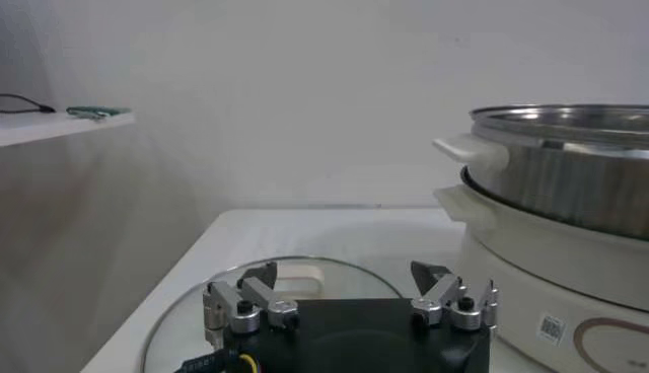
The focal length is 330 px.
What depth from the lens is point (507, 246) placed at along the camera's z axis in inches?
11.61

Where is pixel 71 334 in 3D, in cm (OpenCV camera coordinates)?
(-65.5, 37.1, 84.3)

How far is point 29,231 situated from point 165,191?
1.145ft

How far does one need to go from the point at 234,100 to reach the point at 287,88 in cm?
10.7

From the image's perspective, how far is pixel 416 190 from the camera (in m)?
0.691

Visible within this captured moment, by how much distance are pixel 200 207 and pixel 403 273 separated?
46.6 centimetres

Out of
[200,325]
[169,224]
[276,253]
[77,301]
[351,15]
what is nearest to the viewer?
[200,325]

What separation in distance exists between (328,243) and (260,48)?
1.251ft

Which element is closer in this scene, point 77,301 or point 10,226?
point 10,226

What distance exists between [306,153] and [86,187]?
48.9cm

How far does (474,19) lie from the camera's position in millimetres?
589

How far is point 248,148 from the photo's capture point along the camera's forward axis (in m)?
0.679

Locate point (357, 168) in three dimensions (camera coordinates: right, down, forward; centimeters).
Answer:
(6.1, -4.3, 68.2)

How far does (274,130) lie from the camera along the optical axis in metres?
0.665

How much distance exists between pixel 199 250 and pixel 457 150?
430 mm

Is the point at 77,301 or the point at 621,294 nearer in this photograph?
the point at 621,294

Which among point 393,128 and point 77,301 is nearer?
point 393,128

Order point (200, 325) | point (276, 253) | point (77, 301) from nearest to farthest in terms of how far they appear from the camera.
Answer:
point (200, 325) → point (276, 253) → point (77, 301)

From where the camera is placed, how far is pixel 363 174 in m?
0.686

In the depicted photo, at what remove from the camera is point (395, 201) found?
0.699 m

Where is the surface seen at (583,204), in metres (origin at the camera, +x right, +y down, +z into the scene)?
(0.182, 0.010, 0.234)

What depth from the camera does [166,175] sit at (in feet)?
2.311

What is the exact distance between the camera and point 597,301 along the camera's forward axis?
0.807 feet
